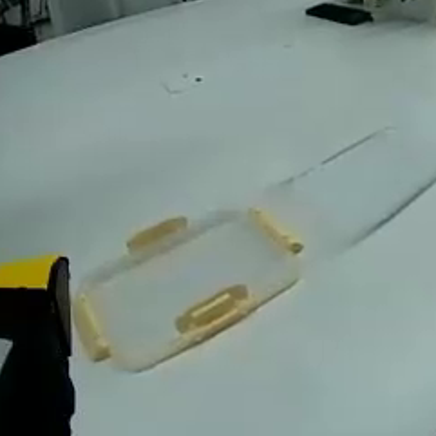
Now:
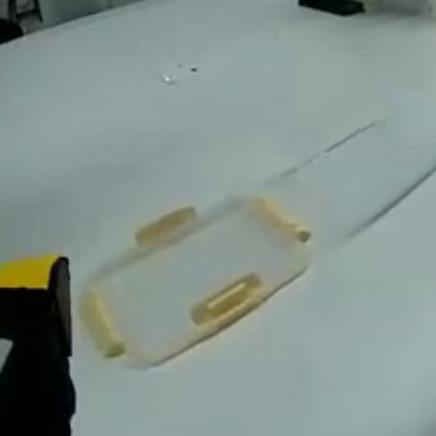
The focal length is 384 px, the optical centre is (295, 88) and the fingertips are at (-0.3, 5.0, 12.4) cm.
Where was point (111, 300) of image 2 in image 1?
[100, 306]
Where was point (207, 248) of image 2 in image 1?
[199, 257]
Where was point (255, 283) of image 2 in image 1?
[242, 294]
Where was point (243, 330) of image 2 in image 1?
[232, 338]
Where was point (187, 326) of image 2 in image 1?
[172, 334]
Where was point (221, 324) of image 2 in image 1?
[208, 333]
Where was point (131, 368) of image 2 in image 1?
[120, 372]
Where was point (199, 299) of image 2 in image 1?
[185, 308]
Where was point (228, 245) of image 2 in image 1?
[220, 254]
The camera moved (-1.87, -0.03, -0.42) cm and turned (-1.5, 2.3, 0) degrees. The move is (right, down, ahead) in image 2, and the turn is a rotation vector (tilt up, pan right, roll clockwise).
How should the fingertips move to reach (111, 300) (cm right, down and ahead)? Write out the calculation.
Match in image 1: (100, 306)
Lens distortion: too large to triangulate
Depth: about 25.6 cm
Right of the camera: about -15.3 cm
Down from the camera: about 17.6 cm
From the fingertips = (right, down, depth) - fingertips = (-15.3, 17.6, 25.6) - (-0.3, 5.0, 12.4) = (-15.0, 12.6, 13.2) cm
If I closed now, would that point be between the fingertips? no
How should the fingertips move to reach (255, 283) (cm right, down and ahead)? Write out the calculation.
Match in image 1: (242, 294)
Lens distortion: too large to triangulate
Depth: about 26.0 cm
Right of the camera: about -3.0 cm
Down from the camera: about 14.6 cm
From the fingertips = (right, down, depth) - fingertips = (-3.0, 14.6, 26.0) - (-0.3, 5.0, 12.4) = (-2.7, 9.6, 13.6) cm
If I closed now, would that point be between the fingertips? no
